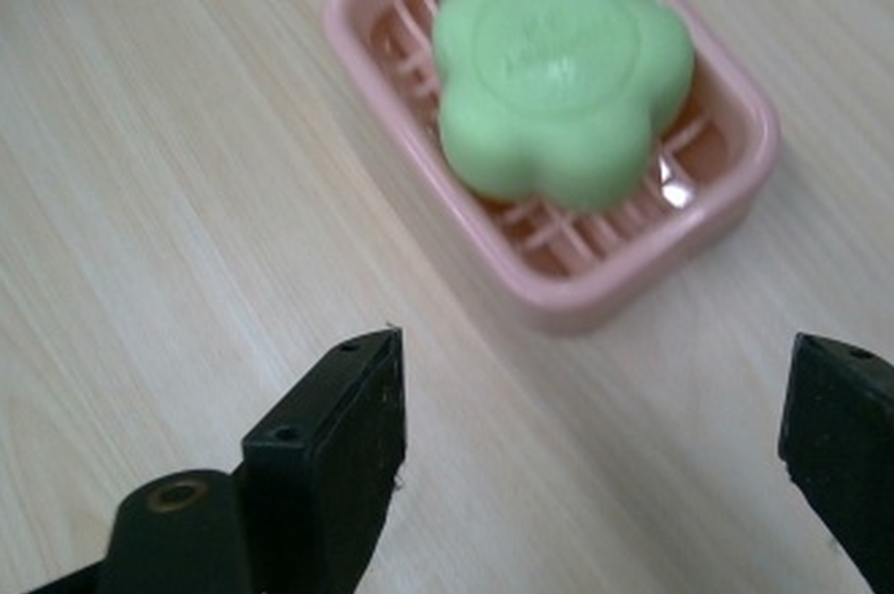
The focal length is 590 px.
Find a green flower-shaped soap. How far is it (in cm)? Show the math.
Pixel: (563, 71)
Edges: (441, 105), (681, 105)
Span in the image = 681 - 441 = 240 px
Physical span ~ 5.8 cm
Depth = focal length * physical span / span in the image = 590 * 5.8 / 240 = 14.3 cm
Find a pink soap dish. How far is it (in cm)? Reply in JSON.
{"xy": [571, 263], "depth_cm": 15.6}
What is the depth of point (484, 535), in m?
0.168
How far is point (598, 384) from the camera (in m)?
0.173
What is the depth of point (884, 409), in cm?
7.4
